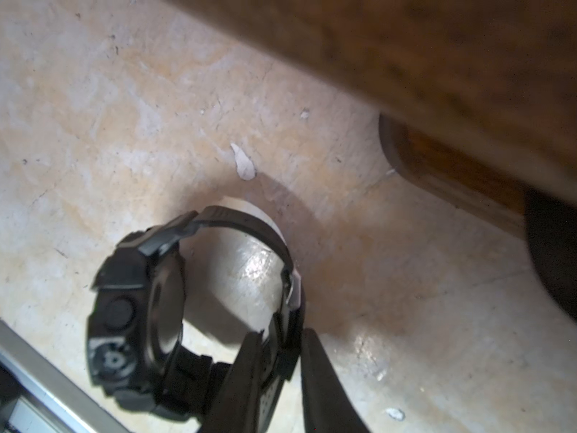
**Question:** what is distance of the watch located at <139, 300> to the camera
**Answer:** 7 cm

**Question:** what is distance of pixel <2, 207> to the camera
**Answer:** 13 cm

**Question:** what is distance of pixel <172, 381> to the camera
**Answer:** 9 cm

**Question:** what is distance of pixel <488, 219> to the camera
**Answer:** 10 cm

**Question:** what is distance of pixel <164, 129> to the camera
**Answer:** 11 cm

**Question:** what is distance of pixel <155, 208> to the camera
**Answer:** 12 cm

